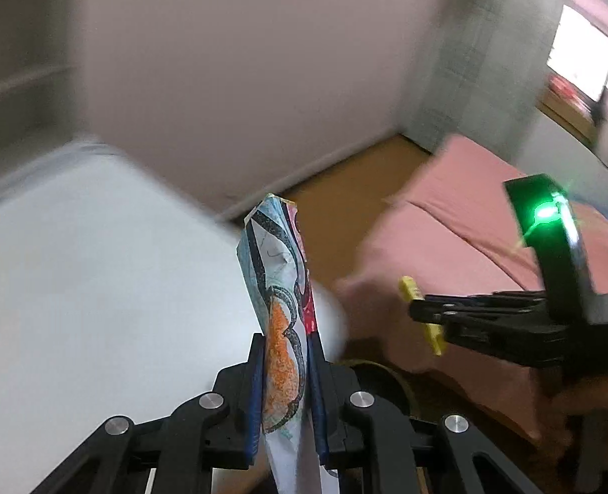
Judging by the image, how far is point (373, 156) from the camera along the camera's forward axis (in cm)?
218.4

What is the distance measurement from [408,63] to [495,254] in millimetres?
1637

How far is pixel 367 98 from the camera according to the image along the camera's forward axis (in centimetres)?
160.7

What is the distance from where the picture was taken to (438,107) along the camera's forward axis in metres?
2.317

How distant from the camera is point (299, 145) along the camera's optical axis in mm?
1303

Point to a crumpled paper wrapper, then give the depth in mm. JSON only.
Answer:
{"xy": [281, 311], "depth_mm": 108}

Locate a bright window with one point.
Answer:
(601, 57)

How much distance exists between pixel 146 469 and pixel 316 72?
1257mm

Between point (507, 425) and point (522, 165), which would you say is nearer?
point (507, 425)

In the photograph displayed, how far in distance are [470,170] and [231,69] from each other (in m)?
1.222

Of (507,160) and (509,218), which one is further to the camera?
(507,160)

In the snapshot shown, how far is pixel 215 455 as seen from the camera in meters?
0.059

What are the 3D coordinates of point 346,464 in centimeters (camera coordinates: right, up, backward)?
(1.2, -5.3, -6.2)

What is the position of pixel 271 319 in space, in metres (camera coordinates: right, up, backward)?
(-0.012, -0.026, -0.107)

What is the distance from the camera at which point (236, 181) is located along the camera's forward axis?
1.065 meters

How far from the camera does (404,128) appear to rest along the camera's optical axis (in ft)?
8.528

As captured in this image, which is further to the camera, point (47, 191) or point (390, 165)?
point (390, 165)

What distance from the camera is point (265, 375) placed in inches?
3.78

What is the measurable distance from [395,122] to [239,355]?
2.507 metres
